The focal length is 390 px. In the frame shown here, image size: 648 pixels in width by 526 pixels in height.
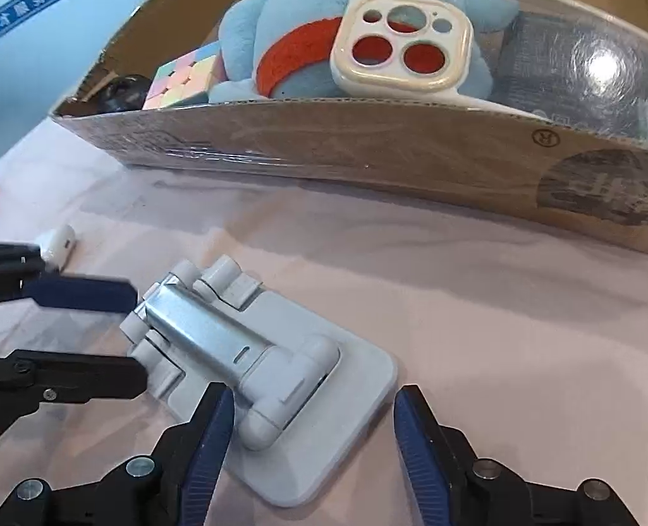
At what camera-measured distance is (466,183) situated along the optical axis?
0.509 feet

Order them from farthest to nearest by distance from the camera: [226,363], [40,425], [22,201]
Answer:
[22,201]
[40,425]
[226,363]

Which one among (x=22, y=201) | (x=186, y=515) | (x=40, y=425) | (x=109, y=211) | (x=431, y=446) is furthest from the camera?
(x=22, y=201)

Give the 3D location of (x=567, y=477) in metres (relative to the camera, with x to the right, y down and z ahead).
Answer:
(0.080, 0.067, 0.094)

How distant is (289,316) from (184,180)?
162 millimetres

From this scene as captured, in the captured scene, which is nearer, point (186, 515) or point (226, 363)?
point (186, 515)

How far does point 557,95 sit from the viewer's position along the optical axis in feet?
0.447

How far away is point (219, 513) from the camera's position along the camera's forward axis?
0.366ft

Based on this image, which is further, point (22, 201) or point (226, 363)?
point (22, 201)

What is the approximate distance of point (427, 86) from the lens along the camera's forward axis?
117 millimetres

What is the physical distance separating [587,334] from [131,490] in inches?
6.13

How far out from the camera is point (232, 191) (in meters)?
0.233

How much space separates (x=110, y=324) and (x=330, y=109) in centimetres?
15.4

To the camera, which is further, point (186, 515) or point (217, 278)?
point (217, 278)

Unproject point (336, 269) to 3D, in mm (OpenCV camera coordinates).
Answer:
(5, 3, 174)

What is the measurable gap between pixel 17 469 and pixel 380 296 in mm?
205

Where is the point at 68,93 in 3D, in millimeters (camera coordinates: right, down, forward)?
(-204, -142, 245)

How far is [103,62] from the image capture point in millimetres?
257

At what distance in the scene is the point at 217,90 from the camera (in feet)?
0.595

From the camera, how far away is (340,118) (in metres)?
0.143

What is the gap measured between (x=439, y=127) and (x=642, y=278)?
0.115 meters

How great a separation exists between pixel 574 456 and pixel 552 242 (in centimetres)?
9.5

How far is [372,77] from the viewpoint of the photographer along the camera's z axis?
12.3cm
